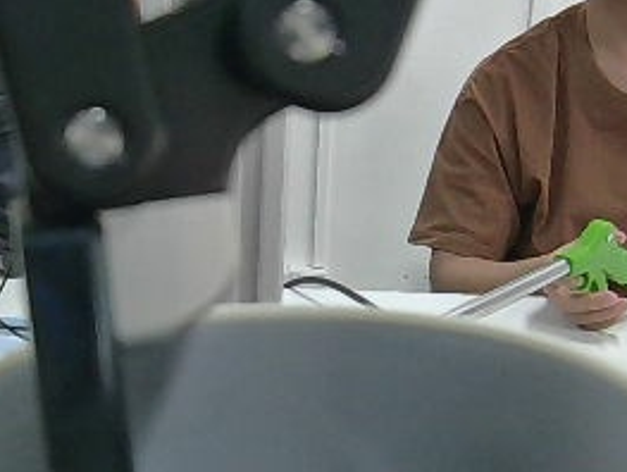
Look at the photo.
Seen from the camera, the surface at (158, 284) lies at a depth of 10.8 centimeters.
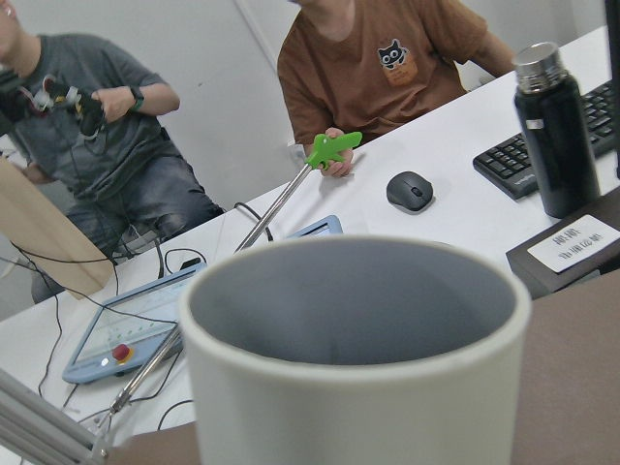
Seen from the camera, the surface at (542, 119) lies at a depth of 50.6 centimeters.
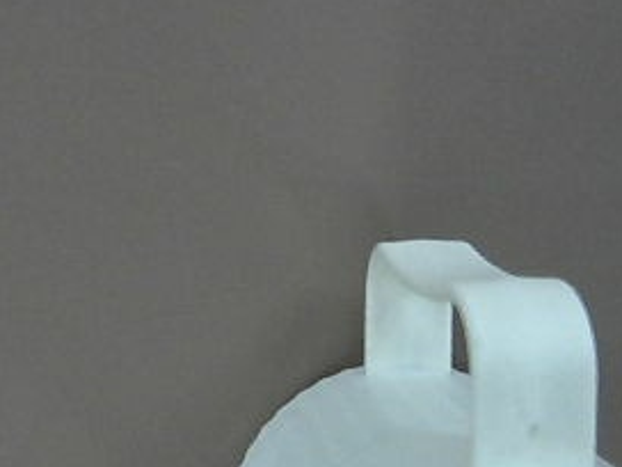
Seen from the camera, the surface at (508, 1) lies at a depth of 23.8 centimeters.
